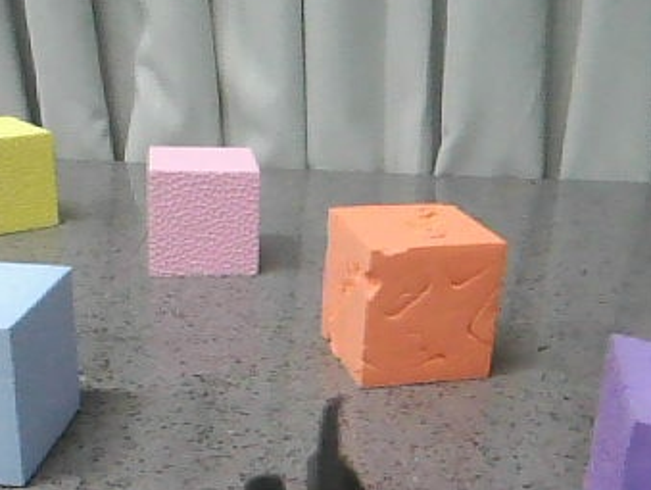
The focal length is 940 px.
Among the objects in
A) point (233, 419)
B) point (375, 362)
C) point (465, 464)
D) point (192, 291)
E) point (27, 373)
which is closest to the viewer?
point (27, 373)

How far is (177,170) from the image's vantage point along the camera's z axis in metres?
0.500

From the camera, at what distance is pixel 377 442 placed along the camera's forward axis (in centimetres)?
35.2

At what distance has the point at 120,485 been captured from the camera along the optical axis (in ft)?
1.042

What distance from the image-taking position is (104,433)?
13.78 inches

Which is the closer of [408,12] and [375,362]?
[375,362]

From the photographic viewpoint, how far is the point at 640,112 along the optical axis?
0.753 meters

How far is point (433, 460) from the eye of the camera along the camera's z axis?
342 millimetres

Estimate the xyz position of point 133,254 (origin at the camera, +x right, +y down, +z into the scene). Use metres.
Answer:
(-0.113, 0.006, 0.551)

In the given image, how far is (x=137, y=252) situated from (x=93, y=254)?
0.083 ft

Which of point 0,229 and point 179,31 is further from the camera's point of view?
point 179,31

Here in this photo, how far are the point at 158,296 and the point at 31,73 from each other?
0.358 m

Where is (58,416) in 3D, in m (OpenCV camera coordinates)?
(-0.098, 0.063, 0.342)

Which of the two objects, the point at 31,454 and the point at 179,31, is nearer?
the point at 31,454

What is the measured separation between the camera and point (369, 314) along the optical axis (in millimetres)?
384

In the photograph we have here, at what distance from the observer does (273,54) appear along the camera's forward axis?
0.749m

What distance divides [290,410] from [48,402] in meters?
0.096

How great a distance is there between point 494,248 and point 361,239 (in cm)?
5.4

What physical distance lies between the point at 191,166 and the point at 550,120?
0.366 metres

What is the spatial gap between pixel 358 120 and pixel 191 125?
0.442 feet

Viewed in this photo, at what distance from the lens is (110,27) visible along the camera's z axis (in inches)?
29.90

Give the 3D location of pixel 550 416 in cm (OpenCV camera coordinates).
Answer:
(8.9, 6.8, 37.9)

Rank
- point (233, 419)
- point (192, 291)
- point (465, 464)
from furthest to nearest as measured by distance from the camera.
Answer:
1. point (192, 291)
2. point (233, 419)
3. point (465, 464)
